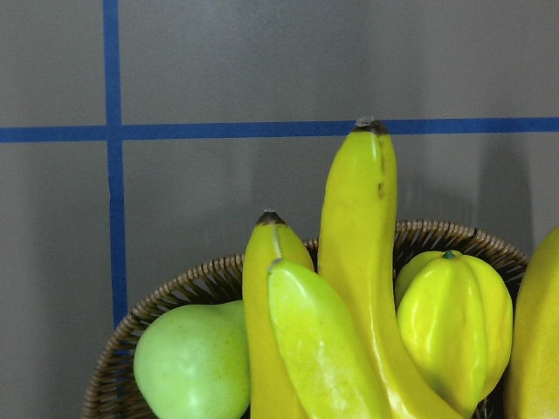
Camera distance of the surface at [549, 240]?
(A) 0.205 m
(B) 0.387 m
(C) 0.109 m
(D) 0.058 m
A
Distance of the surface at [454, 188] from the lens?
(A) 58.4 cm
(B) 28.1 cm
B
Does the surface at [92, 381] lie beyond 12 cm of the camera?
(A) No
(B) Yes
B
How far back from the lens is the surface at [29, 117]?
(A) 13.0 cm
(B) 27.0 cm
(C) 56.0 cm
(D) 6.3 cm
B
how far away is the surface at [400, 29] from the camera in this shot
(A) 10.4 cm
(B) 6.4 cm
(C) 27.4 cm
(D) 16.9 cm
C
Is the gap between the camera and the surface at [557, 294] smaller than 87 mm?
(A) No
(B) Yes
A
